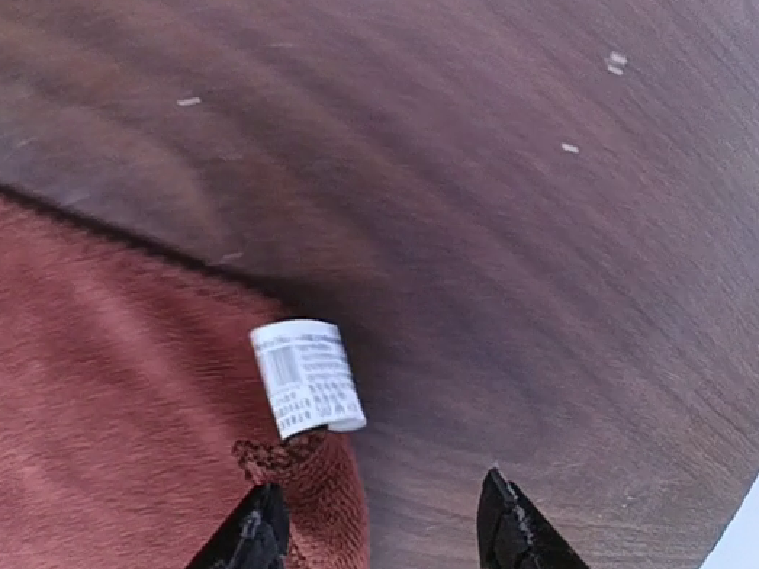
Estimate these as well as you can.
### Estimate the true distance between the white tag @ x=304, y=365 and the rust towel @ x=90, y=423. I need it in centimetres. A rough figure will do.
About 6 centimetres.

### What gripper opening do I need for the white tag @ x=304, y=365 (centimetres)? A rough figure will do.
About 2 centimetres.

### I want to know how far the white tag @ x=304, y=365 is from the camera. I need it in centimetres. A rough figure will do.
About 10 centimetres.

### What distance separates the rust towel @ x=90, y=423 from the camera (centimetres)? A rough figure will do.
About 10 centimetres.

